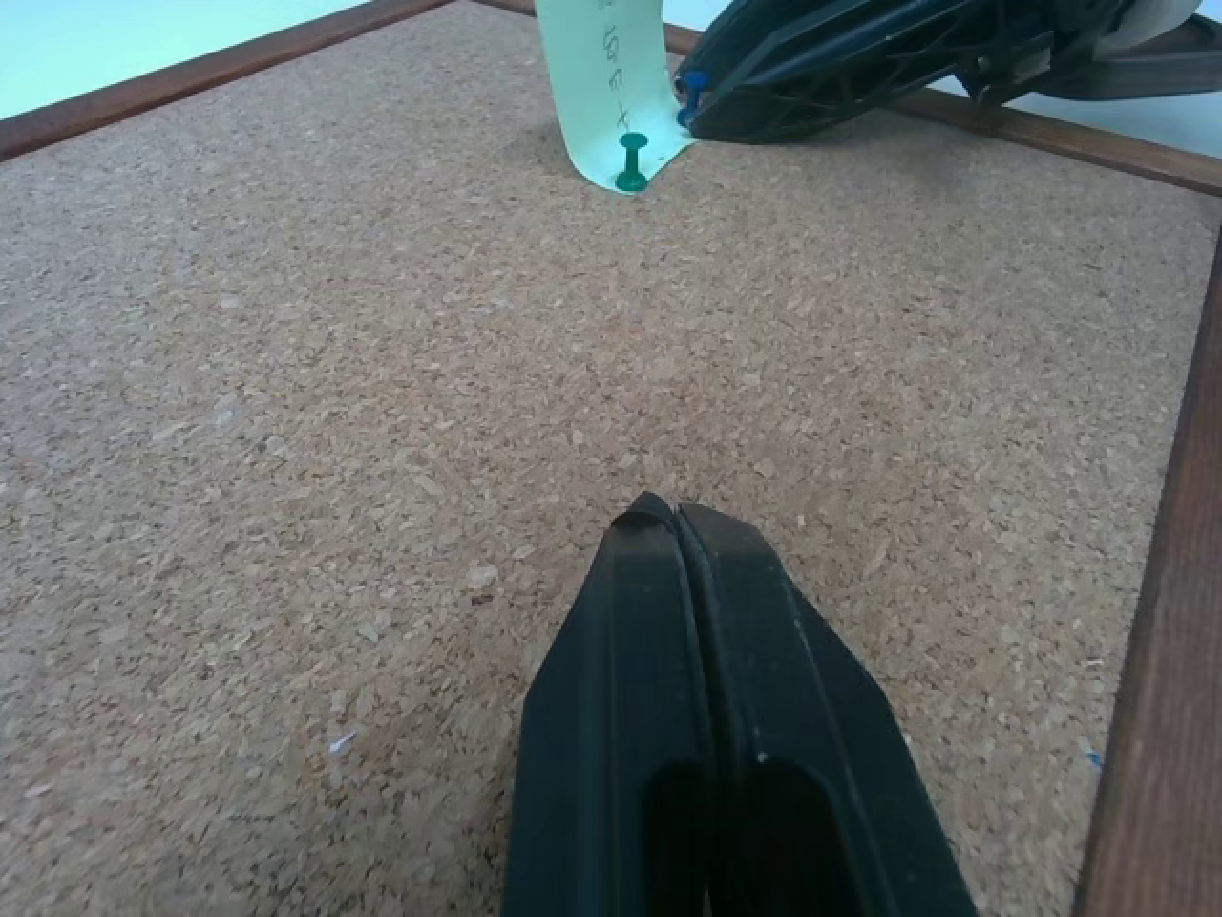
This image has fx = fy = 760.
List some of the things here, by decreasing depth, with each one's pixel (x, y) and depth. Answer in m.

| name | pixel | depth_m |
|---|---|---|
| green push pin | [631, 180] | 0.182 |
| light green paper | [610, 75] | 0.182 |

